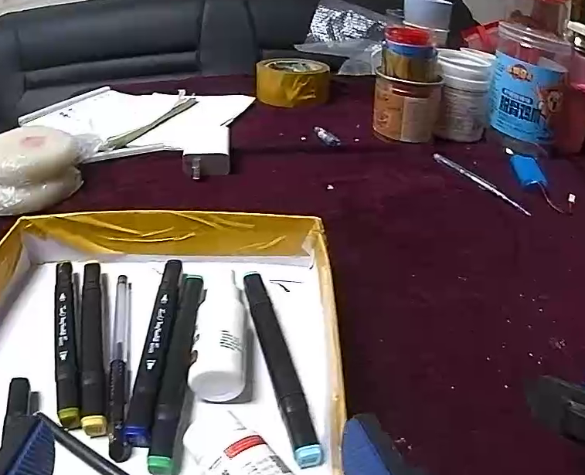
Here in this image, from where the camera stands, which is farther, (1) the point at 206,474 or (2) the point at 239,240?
(2) the point at 239,240

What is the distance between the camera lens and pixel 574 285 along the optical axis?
355 millimetres

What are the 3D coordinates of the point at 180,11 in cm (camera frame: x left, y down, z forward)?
(33.1, -75.1, 141.3)

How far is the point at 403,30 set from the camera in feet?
1.681

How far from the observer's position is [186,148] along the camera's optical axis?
465 mm

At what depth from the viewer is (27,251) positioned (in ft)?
1.057

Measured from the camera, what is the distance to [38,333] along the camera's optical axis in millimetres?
272

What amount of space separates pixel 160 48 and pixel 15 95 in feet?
1.716

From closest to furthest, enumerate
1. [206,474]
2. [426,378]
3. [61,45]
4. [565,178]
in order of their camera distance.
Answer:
1. [206,474]
2. [426,378]
3. [565,178]
4. [61,45]

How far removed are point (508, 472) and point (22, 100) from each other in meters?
1.653

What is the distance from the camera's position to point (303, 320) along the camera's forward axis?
29.5cm

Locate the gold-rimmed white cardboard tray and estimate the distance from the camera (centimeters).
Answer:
[141, 233], 33.1 centimeters

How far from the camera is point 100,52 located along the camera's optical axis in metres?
1.404

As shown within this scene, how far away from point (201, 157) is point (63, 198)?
0.462 feet

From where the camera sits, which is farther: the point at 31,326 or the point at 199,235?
the point at 199,235

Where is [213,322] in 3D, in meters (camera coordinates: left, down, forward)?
(0.043, 0.047, 0.257)

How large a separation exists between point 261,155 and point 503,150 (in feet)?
1.031

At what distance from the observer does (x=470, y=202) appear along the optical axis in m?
0.450
